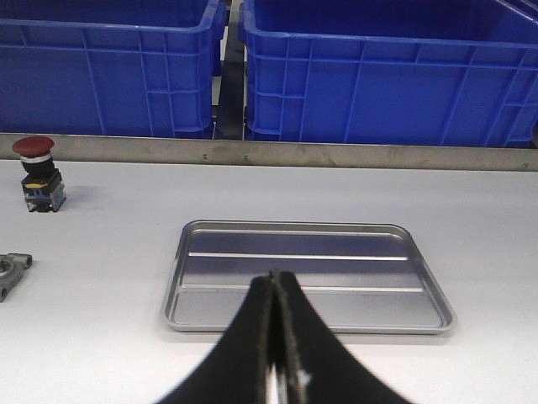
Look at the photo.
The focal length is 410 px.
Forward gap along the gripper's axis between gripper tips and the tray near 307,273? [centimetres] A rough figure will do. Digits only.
24
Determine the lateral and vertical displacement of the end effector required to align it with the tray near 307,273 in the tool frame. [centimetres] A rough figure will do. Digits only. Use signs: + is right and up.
[3, -14]
